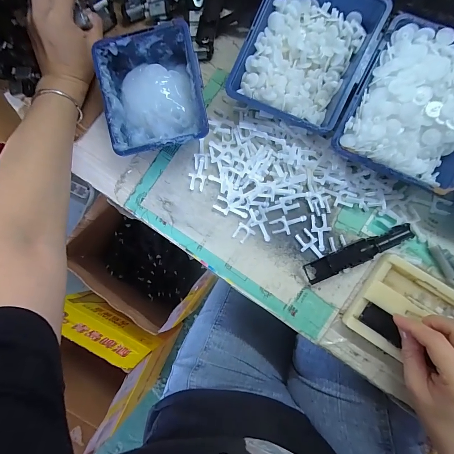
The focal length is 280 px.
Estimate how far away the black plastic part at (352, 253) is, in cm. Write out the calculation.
Opposite edges: (306, 275), (410, 229)
True size ≈ 12.5 cm
Apparent size = √((410 − 306)² + (275 − 229)²) = 114 px
Depth = focal length × true size ÷ apparent size = 280 × 12.5 ÷ 114 = 30.7 cm
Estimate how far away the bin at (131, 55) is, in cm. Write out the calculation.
Opposite edges: (135, 31), (162, 147)
True size ≈ 13.7 cm
Apparent size = √((162 − 135)² + (147 − 31)²) = 119 px
Depth = focal length × true size ÷ apparent size = 280 × 13.7 ÷ 119 = 32.2 cm
